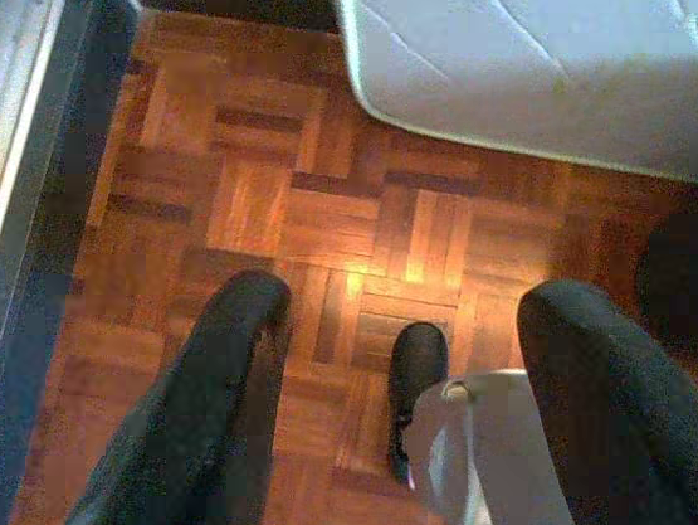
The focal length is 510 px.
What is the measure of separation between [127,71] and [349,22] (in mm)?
412

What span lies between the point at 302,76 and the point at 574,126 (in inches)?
14.13

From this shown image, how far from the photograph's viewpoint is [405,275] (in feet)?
2.139

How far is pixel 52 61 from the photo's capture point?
617mm

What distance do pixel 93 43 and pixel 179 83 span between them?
0.358 feet

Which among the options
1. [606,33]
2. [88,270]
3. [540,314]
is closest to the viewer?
[540,314]

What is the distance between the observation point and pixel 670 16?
369 millimetres

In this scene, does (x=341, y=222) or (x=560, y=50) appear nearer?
(x=560, y=50)

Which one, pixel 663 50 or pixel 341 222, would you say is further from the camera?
pixel 341 222

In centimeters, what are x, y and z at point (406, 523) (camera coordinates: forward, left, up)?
(61.2, -7.1, -32.3)

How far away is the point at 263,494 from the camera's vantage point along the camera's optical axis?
80 millimetres

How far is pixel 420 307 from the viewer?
644mm

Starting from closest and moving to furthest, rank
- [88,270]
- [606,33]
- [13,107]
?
[606,33] < [13,107] < [88,270]

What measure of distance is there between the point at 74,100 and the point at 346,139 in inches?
13.36

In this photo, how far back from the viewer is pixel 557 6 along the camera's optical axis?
0.382 m

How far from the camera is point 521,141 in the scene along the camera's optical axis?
24.90 inches

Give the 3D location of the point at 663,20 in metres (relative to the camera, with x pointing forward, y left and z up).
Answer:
(0.375, -0.239, 0.184)

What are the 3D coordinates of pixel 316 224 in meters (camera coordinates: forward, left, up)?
(0.669, 0.043, 0.049)

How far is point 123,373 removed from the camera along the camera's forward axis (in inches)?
25.72

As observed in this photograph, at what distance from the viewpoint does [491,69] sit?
18.91 inches

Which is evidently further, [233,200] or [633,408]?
[233,200]

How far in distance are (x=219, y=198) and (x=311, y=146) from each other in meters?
0.140

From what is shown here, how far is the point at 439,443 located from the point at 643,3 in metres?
0.348
